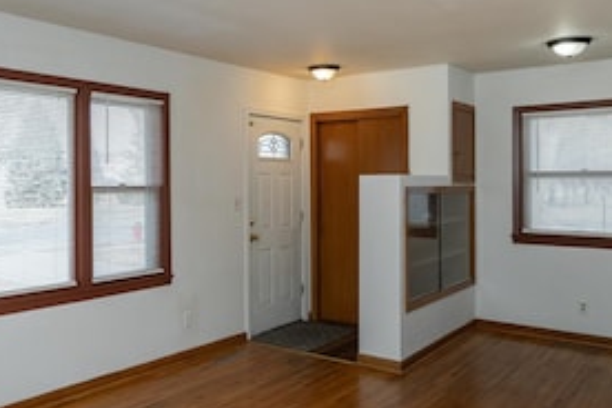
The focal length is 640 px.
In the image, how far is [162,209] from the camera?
16.5 feet

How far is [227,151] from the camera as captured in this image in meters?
5.75

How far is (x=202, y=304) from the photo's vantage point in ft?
18.0

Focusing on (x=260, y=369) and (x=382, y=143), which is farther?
(x=382, y=143)

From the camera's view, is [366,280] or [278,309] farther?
[278,309]

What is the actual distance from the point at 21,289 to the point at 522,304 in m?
4.75

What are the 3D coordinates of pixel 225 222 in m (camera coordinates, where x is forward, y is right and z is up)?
(5.75, -0.75, -0.17)

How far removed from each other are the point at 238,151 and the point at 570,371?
3.23m

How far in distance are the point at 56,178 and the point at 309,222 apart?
10.4 feet

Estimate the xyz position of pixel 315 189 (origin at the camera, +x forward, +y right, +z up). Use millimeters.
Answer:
(6826, 59, 158)

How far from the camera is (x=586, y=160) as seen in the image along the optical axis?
20.9ft

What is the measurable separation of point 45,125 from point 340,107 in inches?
131

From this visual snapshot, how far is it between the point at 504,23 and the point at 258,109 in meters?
2.34

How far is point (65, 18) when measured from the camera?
4.00 metres

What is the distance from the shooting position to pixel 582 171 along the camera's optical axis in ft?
20.9

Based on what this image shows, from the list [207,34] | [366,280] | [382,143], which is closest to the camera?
[207,34]

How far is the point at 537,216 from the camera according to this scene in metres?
6.61

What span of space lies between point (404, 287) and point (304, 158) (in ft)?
6.71

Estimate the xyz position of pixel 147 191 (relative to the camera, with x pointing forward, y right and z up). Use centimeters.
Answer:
(500, -128, 10)

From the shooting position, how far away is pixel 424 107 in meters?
6.21

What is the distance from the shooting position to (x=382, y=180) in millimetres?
5350

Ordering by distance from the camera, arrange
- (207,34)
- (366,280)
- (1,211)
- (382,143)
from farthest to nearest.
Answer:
(382,143)
(366,280)
(207,34)
(1,211)

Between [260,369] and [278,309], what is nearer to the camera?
[260,369]
